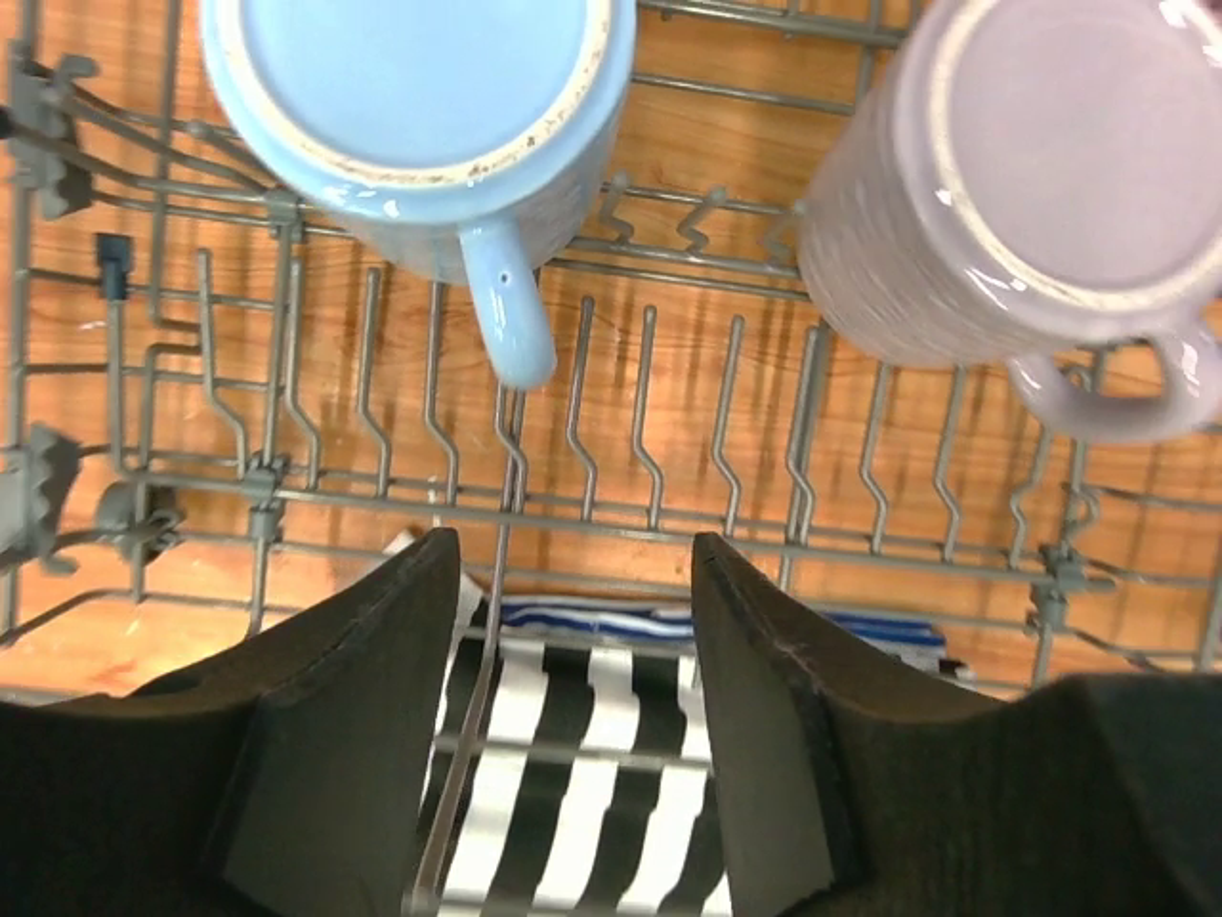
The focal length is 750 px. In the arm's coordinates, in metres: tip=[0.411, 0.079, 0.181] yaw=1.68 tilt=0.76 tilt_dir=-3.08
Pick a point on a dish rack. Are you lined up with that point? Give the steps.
Dish rack: pixel (804, 467)
Going straight down, the gripper lands at: (570, 459)
Offset right in the picture ≈ 0.091 m
Offset up in the picture ≈ 0.000 m
Picture right, in the arm's axes = (cos(yaw), sin(yaw)) = (cos(1.68), sin(1.68)) = (-0.109, 0.994)
Picture up, in the arm's axes = (-sin(yaw), cos(yaw)) = (-0.994, -0.109)
Move = offset right × picture right + offset up × picture up = 0.091 × (-0.109, 0.994) + 0.000 × (-0.994, -0.109) = (-0.010, 0.090) m
Goal = tip + move = (0.411, 0.079) + (-0.010, 0.090) = (0.401, 0.169) m
Distance to move = √((-0.010)² + 0.090²) = 0.091 m
Lined up (within 0.02 m)? 0.091 ≥ 0.02, so no
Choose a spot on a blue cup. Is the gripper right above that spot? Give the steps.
Blue cup: pixel (447, 125)
Going straight down, the gripper lands at: (570, 459)
Offset right in the picture ≈ -0.028 m
Offset up in the picture ≈ 0.093 m
Picture right, in the arm's axes = (cos(yaw), sin(yaw)) = (cos(1.68), sin(1.68)) = (-0.109, 0.994)
Picture up, in the arm's axes = (-sin(yaw), cos(yaw)) = (-0.994, -0.109)
Move = offset right × picture right + offset up × picture up = -0.028 × (-0.109, 0.994) + 0.093 × (-0.994, -0.109) = (-0.089, -0.038) m
Goal = tip + move = (0.411, 0.079) + (-0.089, -0.038) = (0.322, 0.041) m
Distance to move = √((-0.089)² + (-0.038)²) = 0.097 m
Lined up (within 0.02 m)? 0.097 ≥ 0.02, so no
